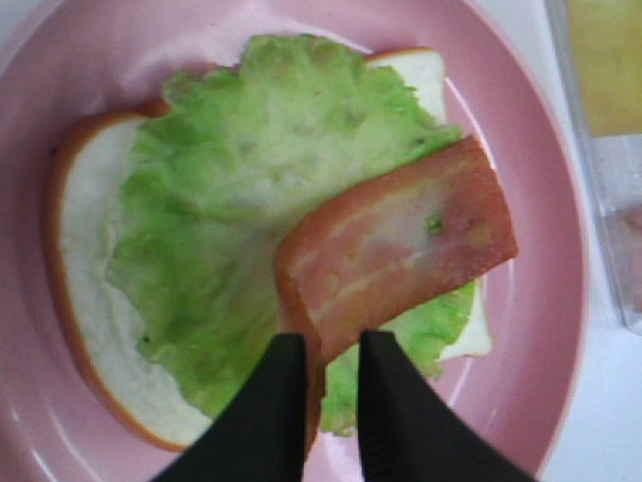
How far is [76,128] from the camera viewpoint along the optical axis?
16.0cm

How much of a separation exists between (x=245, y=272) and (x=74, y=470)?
0.220ft

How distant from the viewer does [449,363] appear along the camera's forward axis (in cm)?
23.5

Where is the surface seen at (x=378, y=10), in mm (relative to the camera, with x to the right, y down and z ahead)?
(19, -77, 203)

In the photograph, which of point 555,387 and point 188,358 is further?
point 555,387

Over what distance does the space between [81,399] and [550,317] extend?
0.541 ft

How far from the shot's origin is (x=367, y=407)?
0.346 ft

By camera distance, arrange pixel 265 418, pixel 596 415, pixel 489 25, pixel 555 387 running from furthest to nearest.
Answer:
1. pixel 596 415
2. pixel 555 387
3. pixel 489 25
4. pixel 265 418

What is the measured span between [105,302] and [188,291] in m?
0.020

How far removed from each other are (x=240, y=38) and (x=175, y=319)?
89 mm

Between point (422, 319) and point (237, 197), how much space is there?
0.074m

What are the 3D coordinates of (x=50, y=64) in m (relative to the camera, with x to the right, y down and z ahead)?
(-0.067, -0.044, 0.153)

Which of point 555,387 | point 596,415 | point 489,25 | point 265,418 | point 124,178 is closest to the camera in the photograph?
point 265,418

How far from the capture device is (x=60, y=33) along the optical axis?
0.490 feet

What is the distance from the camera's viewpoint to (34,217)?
6.31 inches

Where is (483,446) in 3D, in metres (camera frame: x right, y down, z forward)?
(0.021, 0.026, 0.080)

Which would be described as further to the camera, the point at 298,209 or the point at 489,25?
the point at 489,25

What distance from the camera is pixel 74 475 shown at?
165 millimetres

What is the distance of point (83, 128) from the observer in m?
0.159

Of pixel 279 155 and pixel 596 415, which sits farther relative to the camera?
pixel 596 415

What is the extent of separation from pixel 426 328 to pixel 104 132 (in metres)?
0.113

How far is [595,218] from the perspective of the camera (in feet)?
0.941

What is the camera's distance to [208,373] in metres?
0.165
